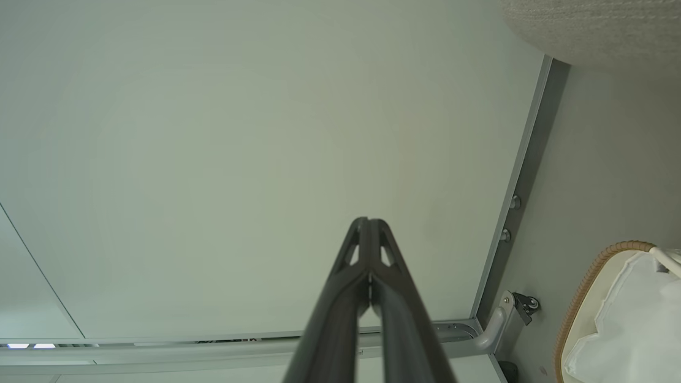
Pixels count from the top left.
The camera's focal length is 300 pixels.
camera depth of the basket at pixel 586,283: 15.1 in
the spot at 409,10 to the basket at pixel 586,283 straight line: 20.6 in
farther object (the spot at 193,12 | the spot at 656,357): the spot at 193,12
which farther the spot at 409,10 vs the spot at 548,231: the spot at 548,231
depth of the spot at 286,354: 32.9 in
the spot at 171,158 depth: 25.1 in
